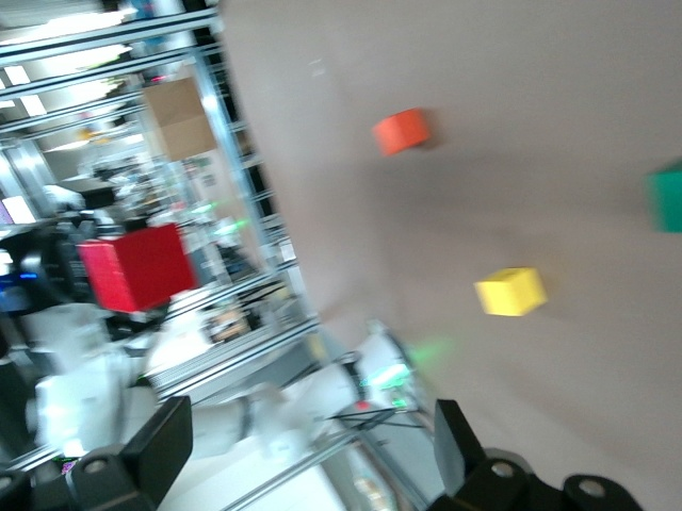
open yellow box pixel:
Open yellow box not visible
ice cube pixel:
No ice cube in view
